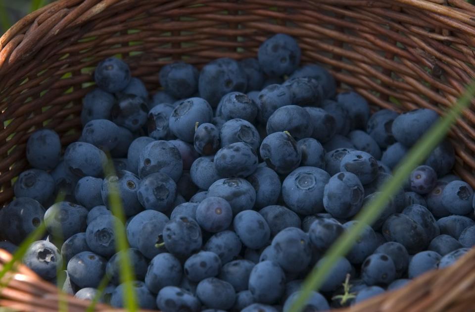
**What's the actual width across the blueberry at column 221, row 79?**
0.015 m

